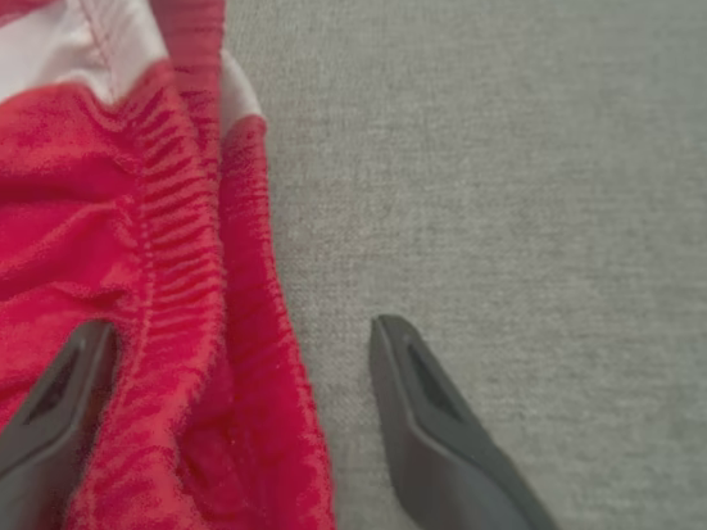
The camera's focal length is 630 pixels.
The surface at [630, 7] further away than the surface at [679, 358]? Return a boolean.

true

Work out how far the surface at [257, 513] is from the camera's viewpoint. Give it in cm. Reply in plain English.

Measured from the camera, the surface at [257, 513] is 9.3cm away.

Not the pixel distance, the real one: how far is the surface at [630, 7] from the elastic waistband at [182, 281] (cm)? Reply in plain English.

The real-world distance between the surface at [630, 7] and the elastic waistband at [182, 281] is approximately 12.7cm.

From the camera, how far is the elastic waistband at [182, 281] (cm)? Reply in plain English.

The camera is separated from the elastic waistband at [182, 281] by 9.6cm.

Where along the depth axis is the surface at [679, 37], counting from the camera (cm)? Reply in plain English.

Looking through the camera, the surface at [679, 37] is about 15.0cm away.

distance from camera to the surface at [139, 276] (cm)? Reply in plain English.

From where the picture was taken, the surface at [139, 276] is about 10.1cm away.

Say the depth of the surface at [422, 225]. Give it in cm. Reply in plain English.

The distance from the camera to the surface at [422, 225] comes out to 12.0cm.

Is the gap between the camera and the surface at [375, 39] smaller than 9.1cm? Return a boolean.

false

